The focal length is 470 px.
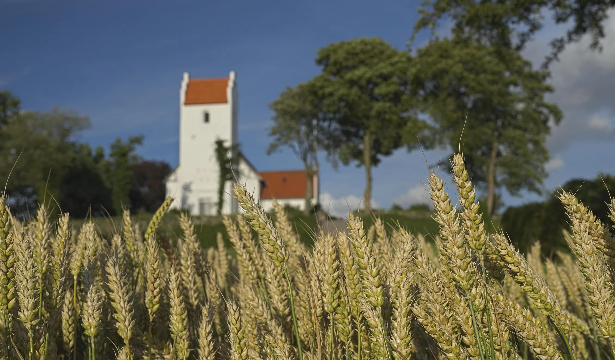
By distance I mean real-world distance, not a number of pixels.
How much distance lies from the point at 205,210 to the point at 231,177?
14.8 m

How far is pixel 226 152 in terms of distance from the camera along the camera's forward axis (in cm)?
4588

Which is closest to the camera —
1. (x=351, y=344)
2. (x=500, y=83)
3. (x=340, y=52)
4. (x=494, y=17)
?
(x=351, y=344)

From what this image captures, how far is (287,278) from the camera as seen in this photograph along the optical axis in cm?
134

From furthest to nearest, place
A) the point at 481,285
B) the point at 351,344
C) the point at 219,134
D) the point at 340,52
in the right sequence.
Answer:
the point at 219,134
the point at 340,52
the point at 351,344
the point at 481,285

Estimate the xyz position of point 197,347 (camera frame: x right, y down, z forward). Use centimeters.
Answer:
(-54, 82, 230)

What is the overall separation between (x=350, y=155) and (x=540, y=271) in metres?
44.3

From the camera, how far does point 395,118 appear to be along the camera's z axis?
4303cm

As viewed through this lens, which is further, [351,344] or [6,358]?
[351,344]

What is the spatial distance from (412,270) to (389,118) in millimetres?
42588

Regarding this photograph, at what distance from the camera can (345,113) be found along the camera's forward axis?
45.7m

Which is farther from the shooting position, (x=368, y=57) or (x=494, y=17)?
(x=368, y=57)

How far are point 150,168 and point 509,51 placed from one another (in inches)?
2228

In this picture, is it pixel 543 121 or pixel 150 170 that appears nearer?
pixel 543 121

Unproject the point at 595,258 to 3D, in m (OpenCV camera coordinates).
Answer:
(0.86, 0.23, 1.41)

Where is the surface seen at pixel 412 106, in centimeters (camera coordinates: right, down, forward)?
(894, -626, 3978)

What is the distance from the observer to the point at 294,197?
2427 inches

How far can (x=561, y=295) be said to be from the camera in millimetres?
2877

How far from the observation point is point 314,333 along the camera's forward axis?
191cm

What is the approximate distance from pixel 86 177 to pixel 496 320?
5282cm

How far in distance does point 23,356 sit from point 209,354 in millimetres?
679

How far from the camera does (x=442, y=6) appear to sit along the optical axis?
13.9 meters

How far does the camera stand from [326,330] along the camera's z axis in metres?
1.85
